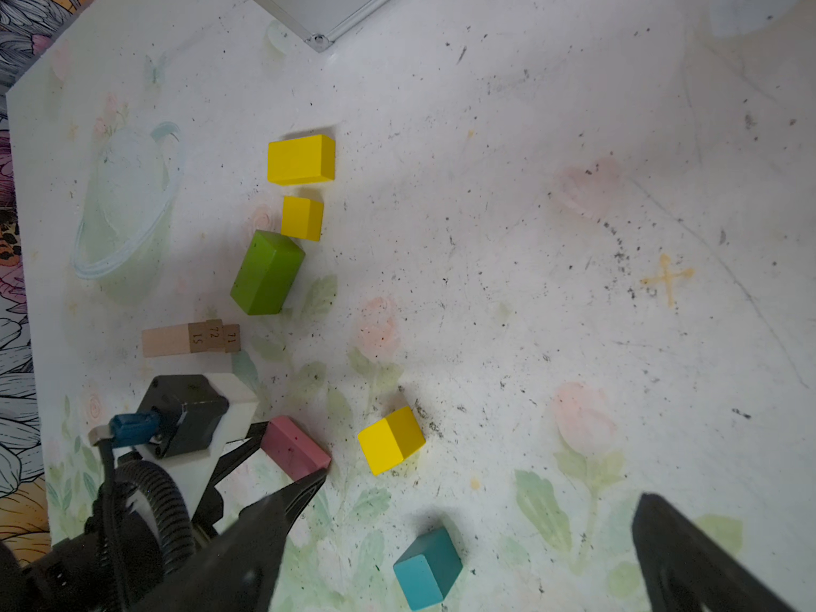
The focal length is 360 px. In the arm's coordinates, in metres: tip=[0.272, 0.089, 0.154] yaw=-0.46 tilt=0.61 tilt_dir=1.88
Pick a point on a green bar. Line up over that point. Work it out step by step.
Green bar: pixel (267, 273)
Spot straight below the gripper: (557, 388)
Gap right in the image: about -0.225 m
Gap up in the image: about 0.071 m
Image right, in the arm's axes = (cos(yaw), sin(yaw)) = (cos(-0.46), sin(-0.46)) = (0.896, -0.444)
Image up, in the arm's axes = (-sin(yaw), cos(yaw)) = (0.444, 0.896)
Move = gap right * image right + gap up * image up = -0.225 * (0.896, -0.444) + 0.071 * (0.444, 0.896) = (-0.170, 0.164) m
New position = tip + move = (0.272, 0.089) + (-0.170, 0.164) = (0.102, 0.253) m
Length of the move = sqrt((-0.170)^2 + 0.164^2) = 0.236 m
Already lined up (within 0.02 m)? 0.236 >= 0.02, so no
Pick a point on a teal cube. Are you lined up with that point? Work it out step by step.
Teal cube: pixel (428, 567)
Spot straight below the gripper: (557, 388)
Gap right in the image: about -0.075 m
Gap up in the image: about -0.110 m
Image right, in the arm's axes = (cos(yaw), sin(yaw)) = (cos(-0.46), sin(-0.46)) = (0.896, -0.444)
Image up, in the arm's axes = (-sin(yaw), cos(yaw)) = (0.444, 0.896)
Move = gap right * image right + gap up * image up = -0.075 * (0.896, -0.444) + (-0.110) * (0.444, 0.896) = (-0.116, -0.065) m
New position = tip + move = (0.272, 0.089) + (-0.116, -0.065) = (0.156, 0.024) m
Length of the move = sqrt((-0.116)^2 + (-0.065)^2) = 0.133 m
Lined up (within 0.02 m)? 0.133 >= 0.02, so no
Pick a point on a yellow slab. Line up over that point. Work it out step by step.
Yellow slab: pixel (300, 159)
Spot straight below the gripper: (557, 388)
Gap right in the image: about -0.200 m
Gap up in the image: about 0.155 m
Image right, in the arm's axes = (cos(yaw), sin(yaw)) = (cos(-0.46), sin(-0.46)) = (0.896, -0.444)
Image up, in the arm's axes = (-sin(yaw), cos(yaw)) = (0.444, 0.896)
Move = gap right * image right + gap up * image up = -0.200 * (0.896, -0.444) + 0.155 * (0.444, 0.896) = (-0.110, 0.228) m
New position = tip + move = (0.272, 0.089) + (-0.110, 0.228) = (0.162, 0.317) m
Length of the move = sqrt((-0.110)^2 + 0.228^2) = 0.253 m
Already lined up (within 0.02 m)? 0.253 >= 0.02, so no
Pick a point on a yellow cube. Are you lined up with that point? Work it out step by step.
Yellow cube: pixel (391, 440)
Spot straight below the gripper: (557, 388)
Gap right in the image: about -0.103 m
Gap up in the image: about -0.037 m
Image right, in the arm's axes = (cos(yaw), sin(yaw)) = (cos(-0.46), sin(-0.46)) = (0.896, -0.444)
Image up, in the arm's axes = (-sin(yaw), cos(yaw)) = (0.444, 0.896)
Move = gap right * image right + gap up * image up = -0.103 * (0.896, -0.444) + (-0.037) * (0.444, 0.896) = (-0.109, 0.013) m
New position = tip + move = (0.272, 0.089) + (-0.109, 0.013) = (0.163, 0.102) m
Length of the move = sqrt((-0.109)^2 + 0.013^2) = 0.110 m
Lined up (within 0.02 m)? 0.110 >= 0.02, so no
